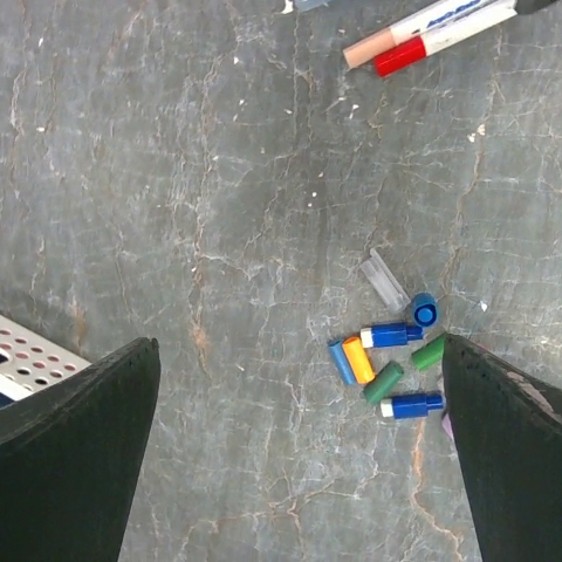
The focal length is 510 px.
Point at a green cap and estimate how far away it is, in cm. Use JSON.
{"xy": [378, 389], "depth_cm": 34.2}
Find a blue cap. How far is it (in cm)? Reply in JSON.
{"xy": [423, 305], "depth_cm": 31.8}
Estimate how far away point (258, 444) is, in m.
0.38
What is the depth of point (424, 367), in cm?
33.3
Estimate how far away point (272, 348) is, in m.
0.36
